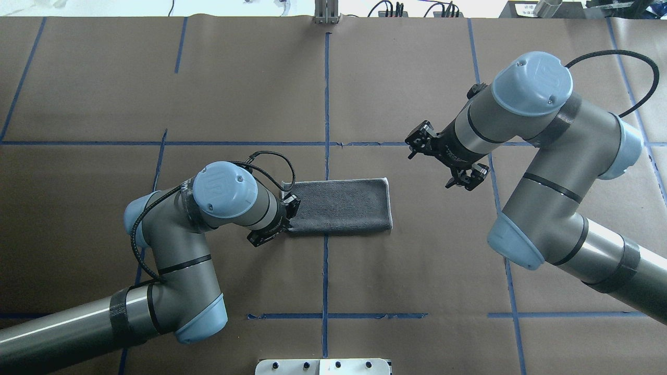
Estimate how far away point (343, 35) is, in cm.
102.0
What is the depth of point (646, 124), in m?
0.929
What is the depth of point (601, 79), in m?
0.975
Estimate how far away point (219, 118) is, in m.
0.923
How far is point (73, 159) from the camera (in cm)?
87.1
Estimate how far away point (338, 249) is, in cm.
80.2
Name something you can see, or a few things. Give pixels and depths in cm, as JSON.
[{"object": "small metal cup", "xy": [544, 9], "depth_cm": 107.9}, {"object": "aluminium frame post", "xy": [326, 12], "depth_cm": 99.2}]
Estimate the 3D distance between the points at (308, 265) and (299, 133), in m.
0.326
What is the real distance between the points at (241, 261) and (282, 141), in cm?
30.5
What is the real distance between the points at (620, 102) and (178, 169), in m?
1.129
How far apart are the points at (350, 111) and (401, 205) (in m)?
0.278
